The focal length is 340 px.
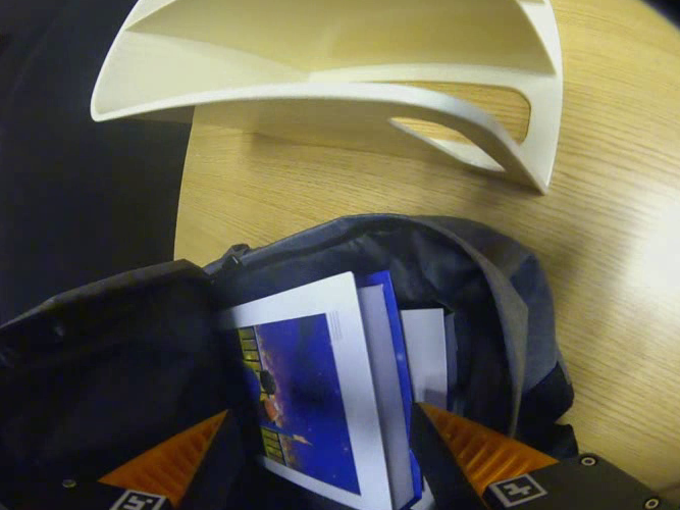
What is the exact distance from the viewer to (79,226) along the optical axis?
384 millimetres

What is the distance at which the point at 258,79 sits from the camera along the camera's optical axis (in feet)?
0.719

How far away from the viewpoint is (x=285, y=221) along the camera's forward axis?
317mm

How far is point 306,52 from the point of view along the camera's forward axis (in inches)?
9.45

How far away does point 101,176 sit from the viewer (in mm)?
402

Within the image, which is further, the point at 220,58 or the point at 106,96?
the point at 220,58

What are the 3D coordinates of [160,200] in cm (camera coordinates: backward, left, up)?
(-50.1, 30.8, 11.6)

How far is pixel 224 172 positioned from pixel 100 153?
231 mm

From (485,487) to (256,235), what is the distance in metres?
0.334

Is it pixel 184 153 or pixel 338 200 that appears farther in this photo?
pixel 184 153

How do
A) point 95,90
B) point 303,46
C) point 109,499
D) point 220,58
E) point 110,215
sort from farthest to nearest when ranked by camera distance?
1. point 110,215
2. point 303,46
3. point 220,58
4. point 95,90
5. point 109,499

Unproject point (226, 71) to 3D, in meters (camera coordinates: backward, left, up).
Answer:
(-0.198, 0.079, 0.159)

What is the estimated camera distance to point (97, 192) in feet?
1.317

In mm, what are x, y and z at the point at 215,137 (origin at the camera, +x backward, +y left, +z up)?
(-427, 176, 201)

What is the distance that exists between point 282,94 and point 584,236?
0.161 meters

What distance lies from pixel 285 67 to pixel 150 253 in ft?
1.409

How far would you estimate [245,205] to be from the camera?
37.0cm

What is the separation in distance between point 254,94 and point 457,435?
0.146m

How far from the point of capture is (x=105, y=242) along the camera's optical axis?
42.7 cm

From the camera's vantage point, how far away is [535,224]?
159 millimetres

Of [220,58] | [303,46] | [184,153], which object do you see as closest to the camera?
[220,58]

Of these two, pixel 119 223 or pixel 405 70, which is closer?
pixel 405 70

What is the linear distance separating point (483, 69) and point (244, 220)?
1.009ft
